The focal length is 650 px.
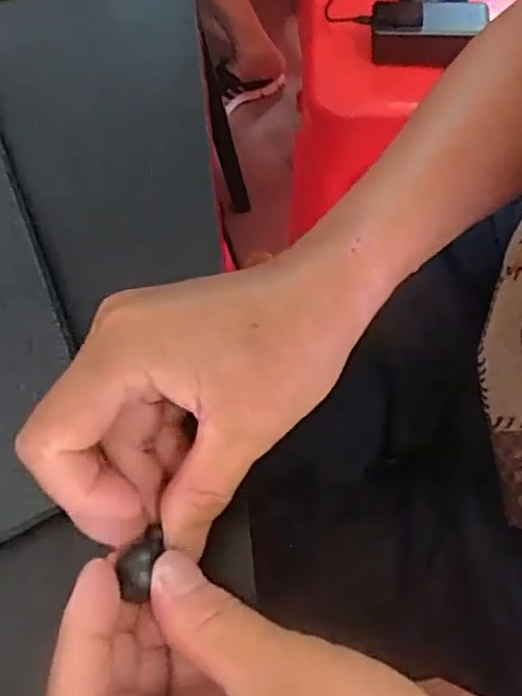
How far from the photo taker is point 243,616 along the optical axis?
21.5 centimetres

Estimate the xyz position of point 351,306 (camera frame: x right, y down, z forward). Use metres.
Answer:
(0.035, -0.017, 0.239)

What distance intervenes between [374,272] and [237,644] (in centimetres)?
13.0

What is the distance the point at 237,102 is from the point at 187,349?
1172mm

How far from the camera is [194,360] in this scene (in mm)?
220

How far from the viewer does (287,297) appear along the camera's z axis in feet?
0.753

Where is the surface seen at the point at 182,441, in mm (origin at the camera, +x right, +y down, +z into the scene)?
(-27, 34, 268)

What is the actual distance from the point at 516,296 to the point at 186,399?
0.702 ft

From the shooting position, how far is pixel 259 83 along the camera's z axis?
1.283 m

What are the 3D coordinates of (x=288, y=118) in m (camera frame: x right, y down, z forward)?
(0.060, -0.458, 1.241)

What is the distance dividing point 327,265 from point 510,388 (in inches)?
6.86

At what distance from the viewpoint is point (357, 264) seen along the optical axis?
0.782 ft

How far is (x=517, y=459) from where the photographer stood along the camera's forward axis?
0.349 m

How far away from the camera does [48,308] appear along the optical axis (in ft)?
0.972

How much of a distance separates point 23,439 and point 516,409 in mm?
252

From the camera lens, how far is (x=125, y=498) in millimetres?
229

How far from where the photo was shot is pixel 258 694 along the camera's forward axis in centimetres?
19.2
